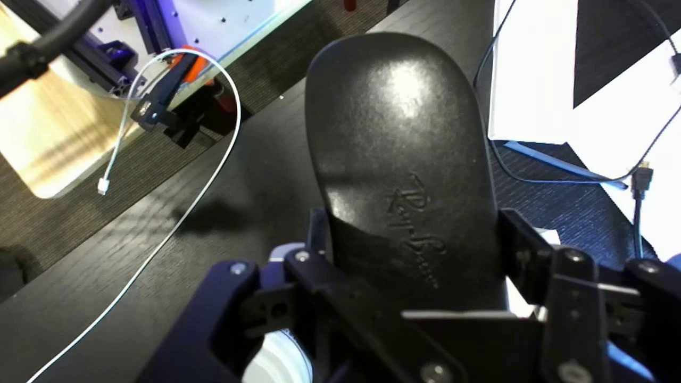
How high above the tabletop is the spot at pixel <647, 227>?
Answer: ~0 mm
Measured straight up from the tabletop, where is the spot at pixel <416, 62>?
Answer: ~334 mm
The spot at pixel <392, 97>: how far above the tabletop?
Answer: ~338 mm
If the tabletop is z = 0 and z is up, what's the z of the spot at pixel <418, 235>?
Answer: ~341 mm
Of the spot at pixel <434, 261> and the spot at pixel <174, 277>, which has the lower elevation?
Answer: The spot at pixel <174, 277>
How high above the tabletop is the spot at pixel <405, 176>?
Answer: ~340 mm
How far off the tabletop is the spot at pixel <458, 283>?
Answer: ~342 mm
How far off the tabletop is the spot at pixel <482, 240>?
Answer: ~340 mm
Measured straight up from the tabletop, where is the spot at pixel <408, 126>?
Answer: ~339 mm
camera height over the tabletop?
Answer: ~491 mm
